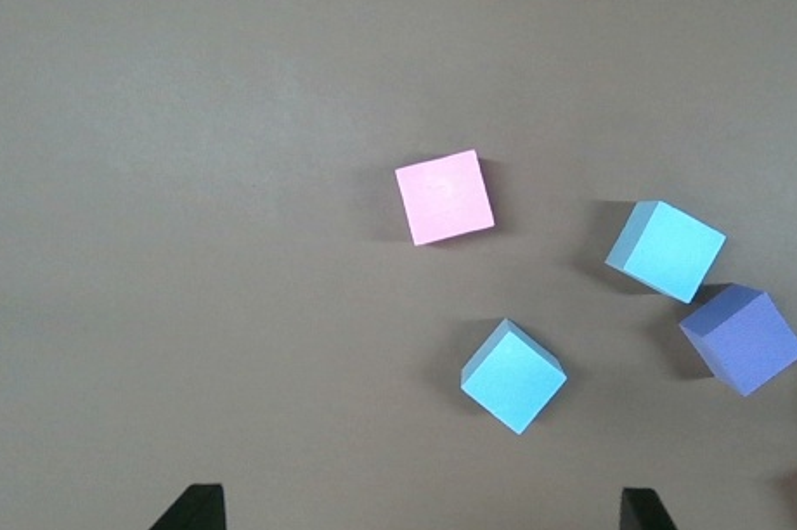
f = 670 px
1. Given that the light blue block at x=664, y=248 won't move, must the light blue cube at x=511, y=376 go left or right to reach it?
Right
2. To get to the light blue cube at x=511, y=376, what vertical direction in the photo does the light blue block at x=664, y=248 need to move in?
Down
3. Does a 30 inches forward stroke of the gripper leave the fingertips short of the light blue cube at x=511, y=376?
No
